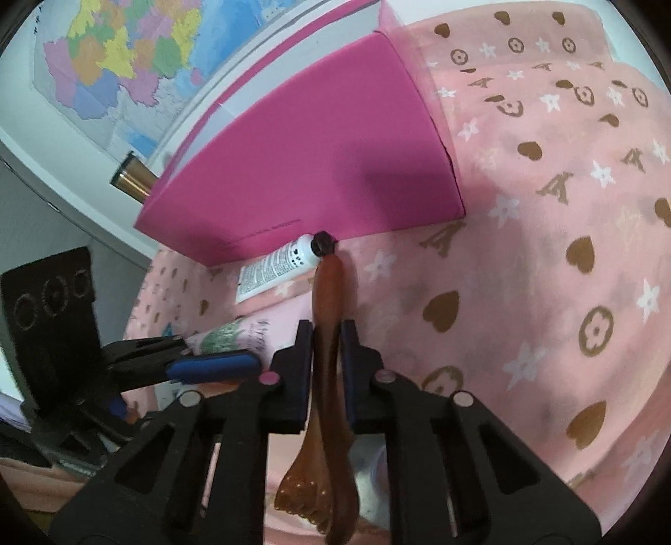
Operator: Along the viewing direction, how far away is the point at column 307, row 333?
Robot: 10.4 cm
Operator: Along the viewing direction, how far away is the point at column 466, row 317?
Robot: 10.0 cm
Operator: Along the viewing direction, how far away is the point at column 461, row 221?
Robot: 12.3 cm
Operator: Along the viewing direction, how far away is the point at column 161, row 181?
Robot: 25.2 cm
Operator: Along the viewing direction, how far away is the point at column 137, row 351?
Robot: 13.3 cm
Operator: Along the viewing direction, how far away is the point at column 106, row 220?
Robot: 102.7 cm
